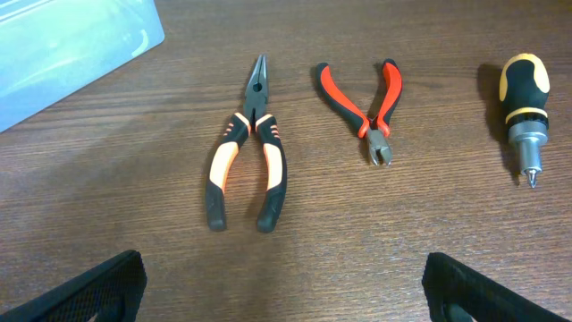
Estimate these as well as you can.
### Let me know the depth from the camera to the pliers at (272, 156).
It's roughly 8.0 in from the lens.

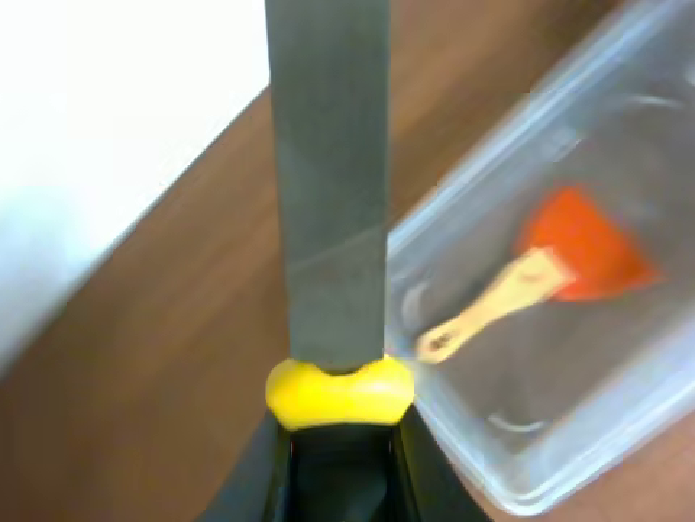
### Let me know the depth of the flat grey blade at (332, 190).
It's roughly 2.9 in from the lens.

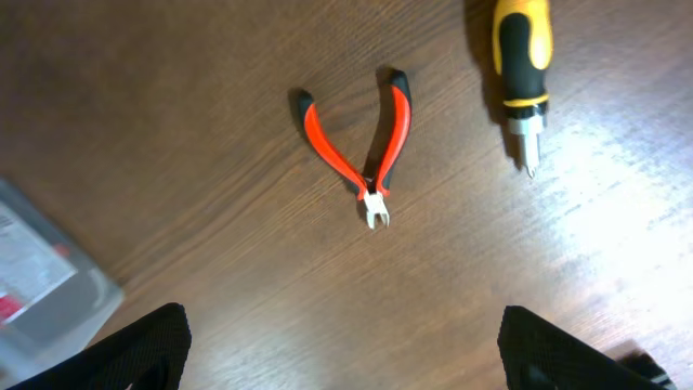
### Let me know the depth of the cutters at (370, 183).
It's roughly 9.9 in from the lens.

